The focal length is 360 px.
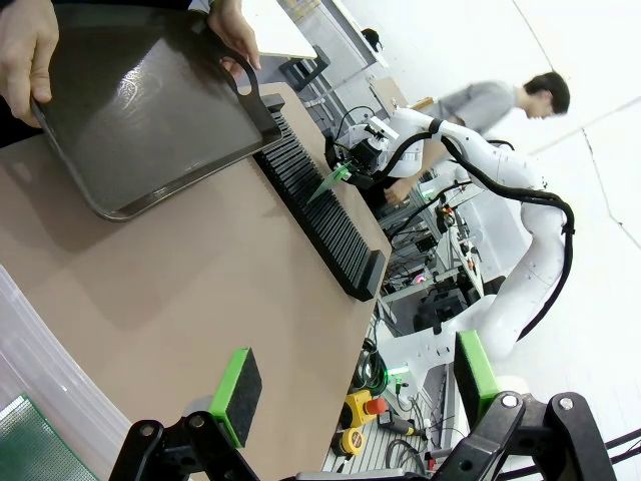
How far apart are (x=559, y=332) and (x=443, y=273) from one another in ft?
4.837

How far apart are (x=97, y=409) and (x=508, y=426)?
26.2 centimetres

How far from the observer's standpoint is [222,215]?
0.553 m

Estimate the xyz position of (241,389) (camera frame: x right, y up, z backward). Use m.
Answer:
(-0.028, -0.051, -0.119)

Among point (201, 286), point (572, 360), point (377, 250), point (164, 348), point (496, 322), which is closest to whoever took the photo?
point (164, 348)

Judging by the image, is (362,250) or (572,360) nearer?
(362,250)

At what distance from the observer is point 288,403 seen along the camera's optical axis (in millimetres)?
499

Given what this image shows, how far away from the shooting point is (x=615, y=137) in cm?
306.8

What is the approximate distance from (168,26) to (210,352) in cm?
51.3

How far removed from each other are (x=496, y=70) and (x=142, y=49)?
3906 millimetres

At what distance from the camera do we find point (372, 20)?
134.00 inches

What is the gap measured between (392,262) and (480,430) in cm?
290.6

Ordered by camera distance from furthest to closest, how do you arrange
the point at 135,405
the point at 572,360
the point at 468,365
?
1. the point at 572,360
2. the point at 135,405
3. the point at 468,365

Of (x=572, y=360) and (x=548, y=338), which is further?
(x=548, y=338)

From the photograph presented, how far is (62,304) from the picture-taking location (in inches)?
11.58

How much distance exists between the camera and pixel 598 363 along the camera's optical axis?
2.473m

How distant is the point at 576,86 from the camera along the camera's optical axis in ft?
9.896

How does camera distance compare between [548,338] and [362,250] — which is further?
[548,338]

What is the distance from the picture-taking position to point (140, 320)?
366 mm

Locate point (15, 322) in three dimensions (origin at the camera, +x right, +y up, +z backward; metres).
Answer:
(-0.222, -0.056, -0.193)

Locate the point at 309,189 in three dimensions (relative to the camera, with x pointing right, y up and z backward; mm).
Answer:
(-23, 122, -787)

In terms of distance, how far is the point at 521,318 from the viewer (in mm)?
792

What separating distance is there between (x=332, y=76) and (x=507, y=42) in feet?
6.504
